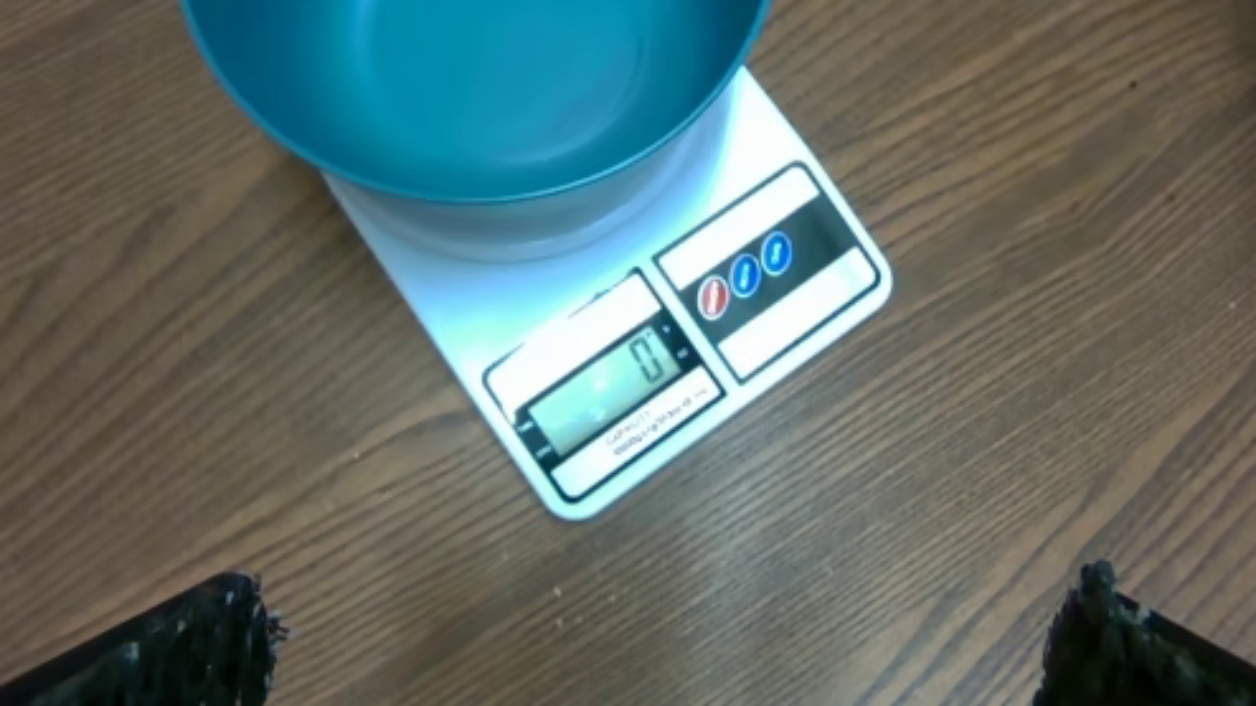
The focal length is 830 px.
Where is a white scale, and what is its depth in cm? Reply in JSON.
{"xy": [622, 321], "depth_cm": 29.4}
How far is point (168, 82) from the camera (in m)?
0.32
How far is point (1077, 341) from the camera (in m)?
0.32
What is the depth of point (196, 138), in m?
0.32
